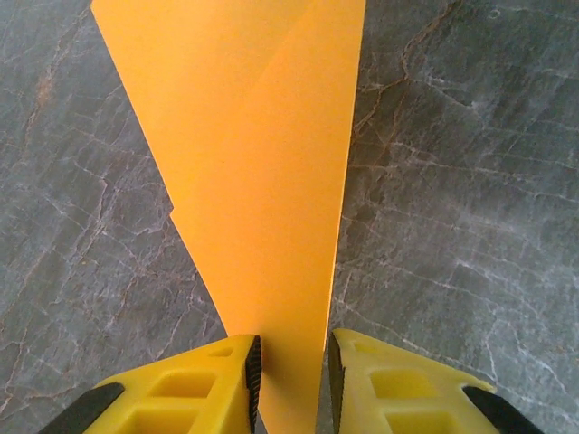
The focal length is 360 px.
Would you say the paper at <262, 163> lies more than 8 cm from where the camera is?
yes
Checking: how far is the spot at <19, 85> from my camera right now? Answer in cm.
approximately 19.1 cm
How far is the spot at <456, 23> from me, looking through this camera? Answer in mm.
approximately 116 mm
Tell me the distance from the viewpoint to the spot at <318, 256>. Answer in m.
approximately 0.110 m
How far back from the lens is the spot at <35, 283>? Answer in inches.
approximately 6.1 in
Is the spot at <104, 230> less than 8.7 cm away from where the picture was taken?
no
